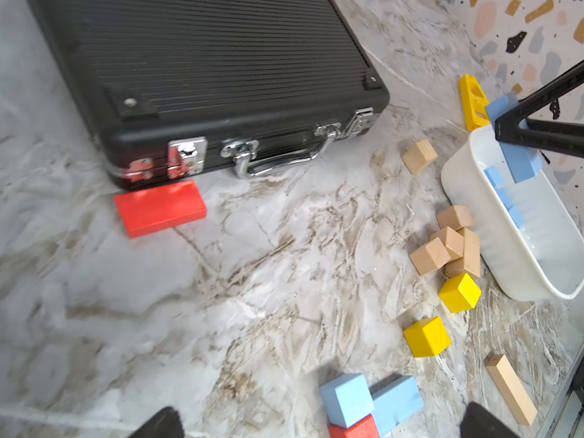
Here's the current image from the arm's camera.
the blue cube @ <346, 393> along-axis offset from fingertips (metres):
0.094
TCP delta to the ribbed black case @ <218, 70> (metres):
left 0.085, then up 0.114, then forward 0.212
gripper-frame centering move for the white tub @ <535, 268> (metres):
right 0.264, then down 0.077
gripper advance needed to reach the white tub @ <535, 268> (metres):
0.241
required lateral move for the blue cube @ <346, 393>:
right
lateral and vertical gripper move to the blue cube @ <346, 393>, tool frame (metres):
right 0.020, then down 0.104
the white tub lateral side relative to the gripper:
right
